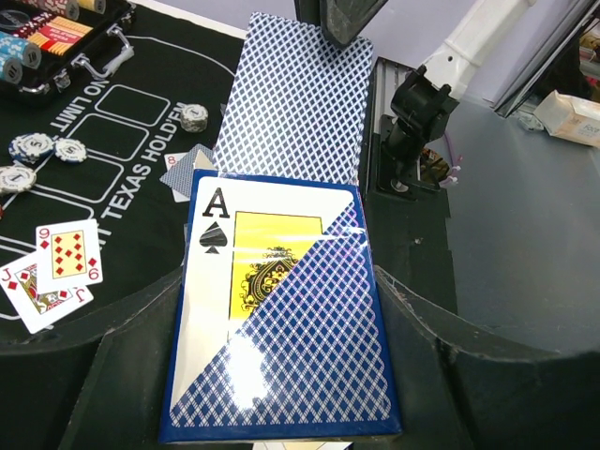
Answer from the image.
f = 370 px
- What distance is there between the point at <574, 127> and the point at <291, 37>?
[1] 43.1 cm
[2] 60.9 cm
[3] 86.0 cm
[4] 30.5 cm
- [3] 86.0 cm
- What distance is there between the point at <279, 391> and the point at <263, 62>?
[1] 14.3 cm
[2] 24.7 cm
- [1] 14.3 cm
- What distance is there between the point at <592, 232> and the point at <416, 317>?
[1] 75.6 cm
[2] 13.4 cm
[3] 23.9 cm
[4] 42.5 cm
- [1] 75.6 cm
- Quick one: depth of the point at <102, 134>?
[1] 115.5 cm
[2] 51.9 cm
[3] 34.8 cm
[4] 77.4 cm
- [2] 51.9 cm
- depth from camera for the point at <574, 127>
[1] 39.1 cm
[2] 78.4 cm
- [2] 78.4 cm
- camera to the point at <279, 391> distance pls
[1] 26.4 cm
[2] 42.8 cm
[3] 10.0 cm
[4] 16.2 cm
- [3] 10.0 cm
